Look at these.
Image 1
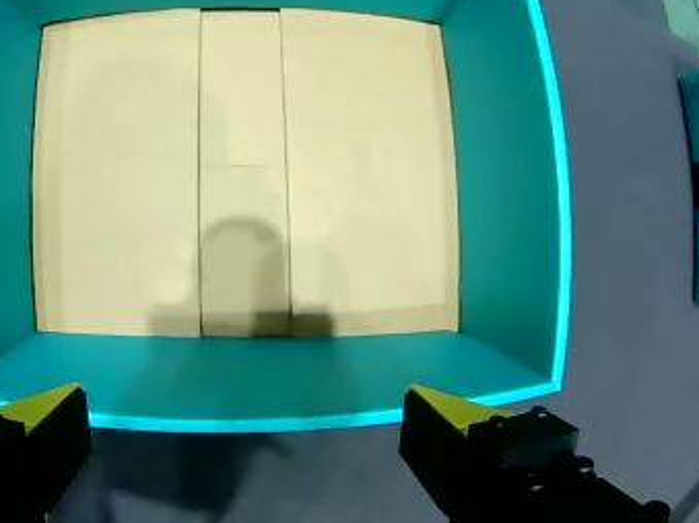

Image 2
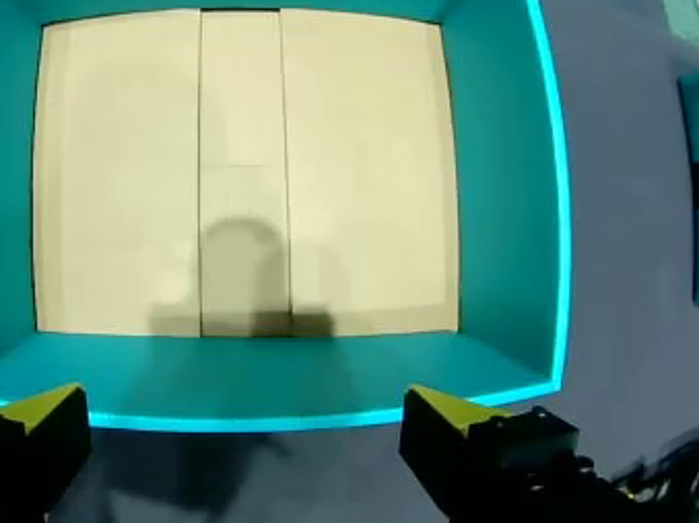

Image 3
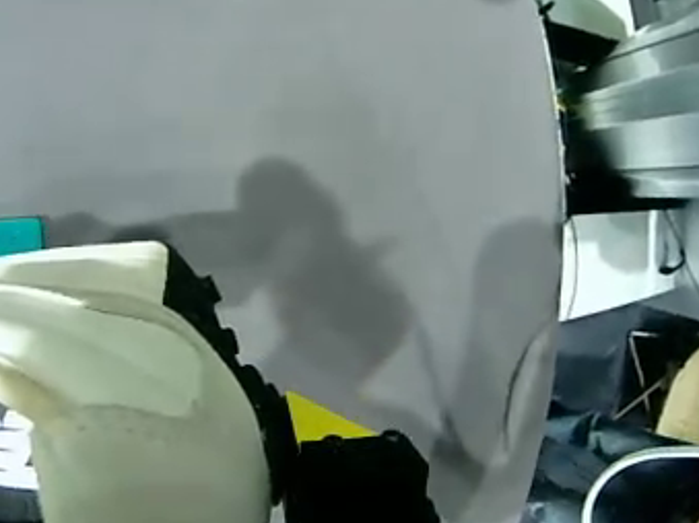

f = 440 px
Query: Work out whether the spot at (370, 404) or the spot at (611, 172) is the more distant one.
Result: The spot at (611, 172)
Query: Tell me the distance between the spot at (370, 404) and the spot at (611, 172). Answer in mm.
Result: 718 mm
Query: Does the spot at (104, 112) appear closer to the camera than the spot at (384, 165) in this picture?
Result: Yes
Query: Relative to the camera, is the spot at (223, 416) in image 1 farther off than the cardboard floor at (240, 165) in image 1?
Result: No
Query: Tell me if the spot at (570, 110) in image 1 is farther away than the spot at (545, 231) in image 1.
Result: Yes
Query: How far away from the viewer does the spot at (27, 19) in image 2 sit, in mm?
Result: 238 mm
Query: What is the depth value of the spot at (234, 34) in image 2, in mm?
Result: 307 mm
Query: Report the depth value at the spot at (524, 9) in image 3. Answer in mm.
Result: 485 mm
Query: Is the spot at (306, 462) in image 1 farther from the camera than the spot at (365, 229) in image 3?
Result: No
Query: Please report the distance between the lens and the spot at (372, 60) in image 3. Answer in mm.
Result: 437 mm
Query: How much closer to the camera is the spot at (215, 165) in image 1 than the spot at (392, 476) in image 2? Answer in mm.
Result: 60 mm
